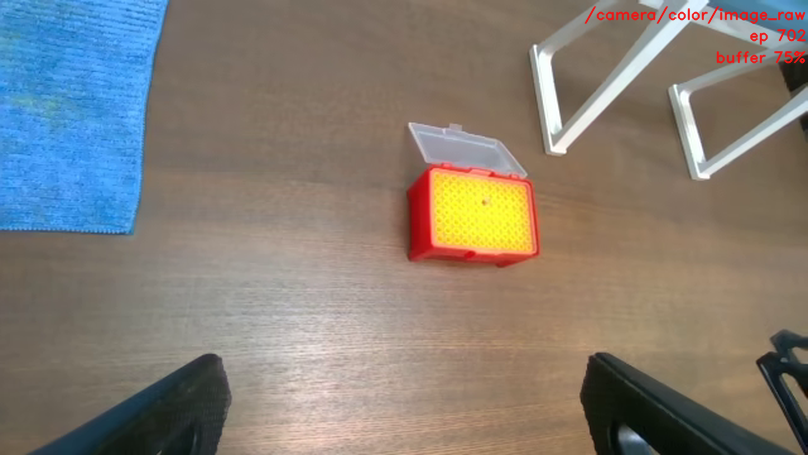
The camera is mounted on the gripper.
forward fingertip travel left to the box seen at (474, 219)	30.4 centimeters
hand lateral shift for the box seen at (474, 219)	Right 5.8 centimeters
